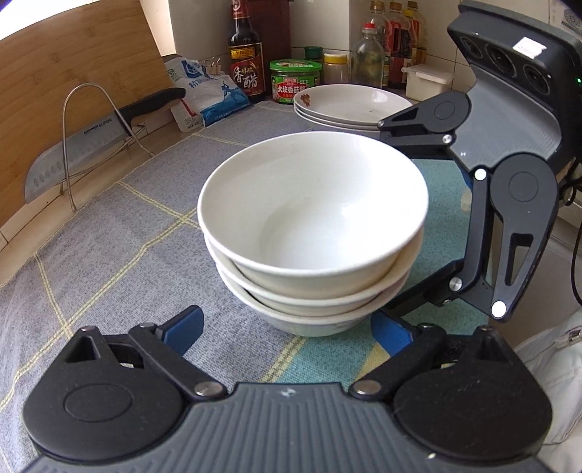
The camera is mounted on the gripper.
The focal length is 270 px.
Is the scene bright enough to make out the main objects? Yes, the scene is well lit and the main objects are easy to make out.
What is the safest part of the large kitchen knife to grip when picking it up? Its black handle
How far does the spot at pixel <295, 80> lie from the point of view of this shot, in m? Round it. 0.44
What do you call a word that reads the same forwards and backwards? A palindrome
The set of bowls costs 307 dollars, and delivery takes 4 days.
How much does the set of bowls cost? 307 dollars
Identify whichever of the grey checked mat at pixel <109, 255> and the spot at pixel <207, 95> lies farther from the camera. spot at pixel <207, 95>
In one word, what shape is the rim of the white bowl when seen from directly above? Round
